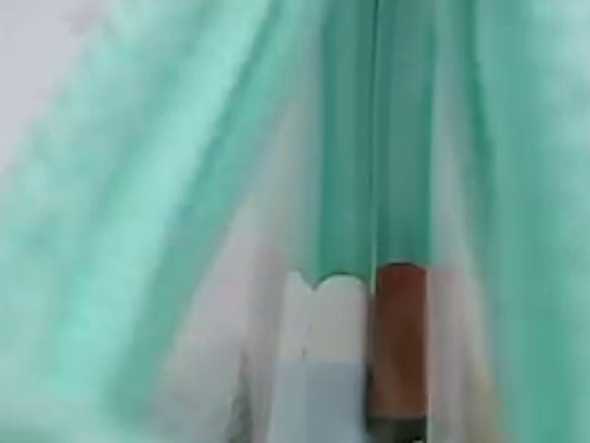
From the viewpoint of this photo, the surface at (x=220, y=312) is 13 inches away.
The straight-line distance between the surface at (x=203, y=407) and the surface at (x=14, y=19) is 8 inches.
Between the surface at (x=14, y=19) and the surface at (x=213, y=351), the one lying at greater depth is the surface at (x=14, y=19).
The surface at (x=203, y=407) has a depth from the camera of 12 inches.
